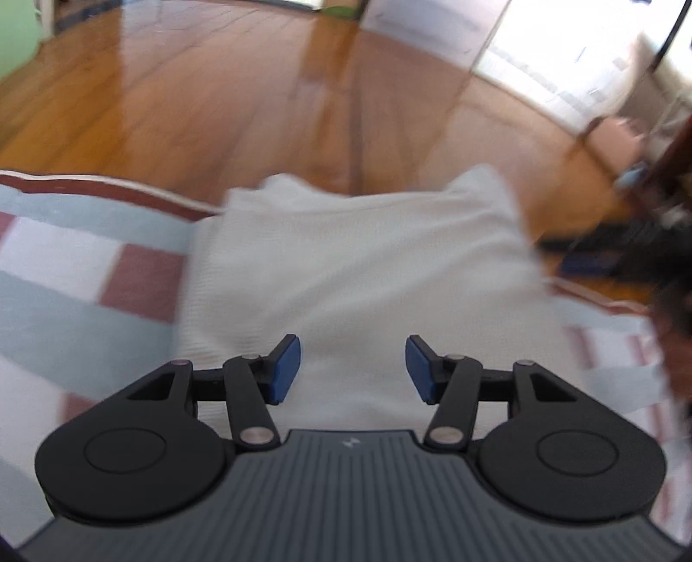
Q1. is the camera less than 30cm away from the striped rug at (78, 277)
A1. yes

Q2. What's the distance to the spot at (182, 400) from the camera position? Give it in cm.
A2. roughly 7.4cm

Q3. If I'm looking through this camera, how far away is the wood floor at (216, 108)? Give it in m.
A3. roughly 0.341m

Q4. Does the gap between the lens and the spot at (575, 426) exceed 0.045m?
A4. yes

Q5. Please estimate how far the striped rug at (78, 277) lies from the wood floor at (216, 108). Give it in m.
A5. roughly 0.276m

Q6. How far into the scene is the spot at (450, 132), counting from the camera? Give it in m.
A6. roughly 0.512m

